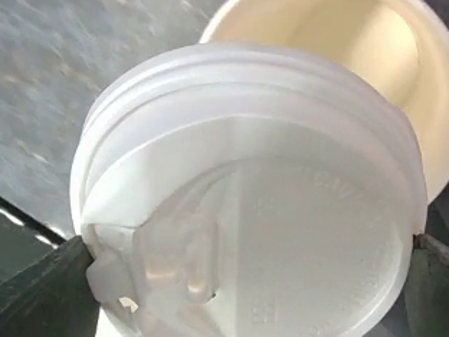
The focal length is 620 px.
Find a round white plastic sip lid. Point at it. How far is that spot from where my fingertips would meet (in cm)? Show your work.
Where the fingertips would meet: pixel (252, 248), depth ~ 15.0 cm
Round white plastic sip lid: pixel (251, 190), depth ~ 13.1 cm
Ahead = object depth - fingertip depth = 13.1 - 15.0 = -1.9 cm
Right of the fingertips ~ 0.0 cm
Down from the fingertips ~ -1.4 cm
Total distance = sqrt(ahead**2 + right**2 + down**2) = sqrt((-1.9)**2 + 0.0**2 + (-1.4)**2) = 2.4 cm
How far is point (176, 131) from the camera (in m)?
0.128
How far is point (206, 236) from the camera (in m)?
0.135
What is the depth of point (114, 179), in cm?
13.1
